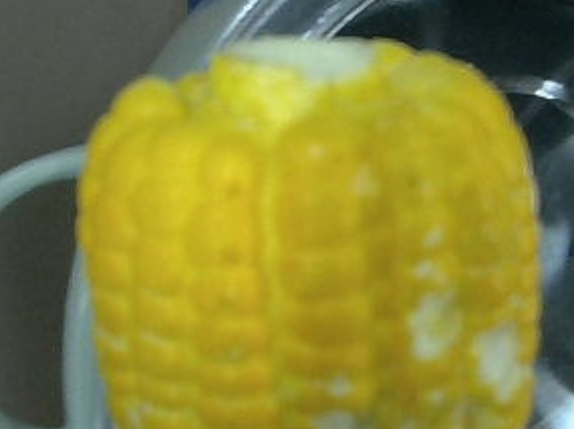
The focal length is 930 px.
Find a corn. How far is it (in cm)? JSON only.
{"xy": [311, 210], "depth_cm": 10.3}
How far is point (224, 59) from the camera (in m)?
0.117
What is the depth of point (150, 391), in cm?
11.2
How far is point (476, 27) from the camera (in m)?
0.291
